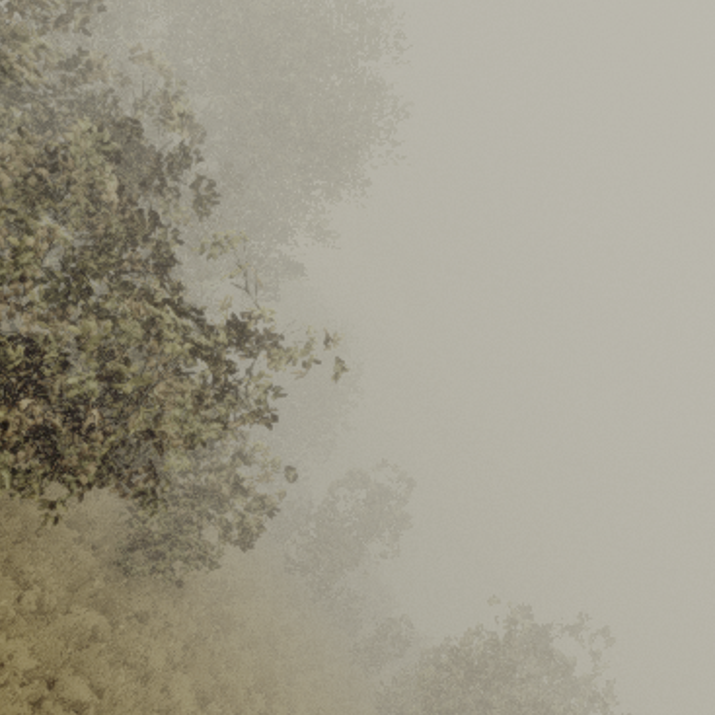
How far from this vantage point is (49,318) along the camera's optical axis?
7.70m

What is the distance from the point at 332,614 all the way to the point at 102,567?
21.3 metres

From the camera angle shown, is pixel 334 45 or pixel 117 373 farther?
pixel 334 45

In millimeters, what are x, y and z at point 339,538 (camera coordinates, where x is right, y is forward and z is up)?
(-904, 28780, -8362)

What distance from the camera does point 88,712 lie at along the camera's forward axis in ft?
26.8

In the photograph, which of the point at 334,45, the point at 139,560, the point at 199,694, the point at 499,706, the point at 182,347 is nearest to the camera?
the point at 182,347

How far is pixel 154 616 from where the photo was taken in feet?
39.9

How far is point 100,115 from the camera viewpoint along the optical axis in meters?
10.7

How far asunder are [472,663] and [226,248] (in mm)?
14273

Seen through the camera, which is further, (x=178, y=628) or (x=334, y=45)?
(x=334, y=45)

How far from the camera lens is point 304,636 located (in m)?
21.8

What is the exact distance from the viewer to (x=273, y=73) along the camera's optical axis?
71.0 feet

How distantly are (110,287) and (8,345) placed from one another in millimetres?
1538

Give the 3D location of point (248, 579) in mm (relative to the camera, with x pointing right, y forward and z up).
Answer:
(-3958, 22068, -7903)

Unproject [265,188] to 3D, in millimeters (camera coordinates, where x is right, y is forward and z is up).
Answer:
(-3729, 24763, 6768)

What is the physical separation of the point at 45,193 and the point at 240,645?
1235 cm

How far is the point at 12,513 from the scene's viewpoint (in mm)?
10249

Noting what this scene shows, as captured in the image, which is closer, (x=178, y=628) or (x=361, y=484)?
(x=178, y=628)

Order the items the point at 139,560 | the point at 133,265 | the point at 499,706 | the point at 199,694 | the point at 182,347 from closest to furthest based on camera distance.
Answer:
the point at 182,347 → the point at 133,265 → the point at 199,694 → the point at 139,560 → the point at 499,706

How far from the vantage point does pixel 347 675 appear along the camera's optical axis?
22.7 m

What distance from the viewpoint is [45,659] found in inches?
305

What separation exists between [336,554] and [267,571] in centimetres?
342

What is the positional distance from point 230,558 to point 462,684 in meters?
8.95
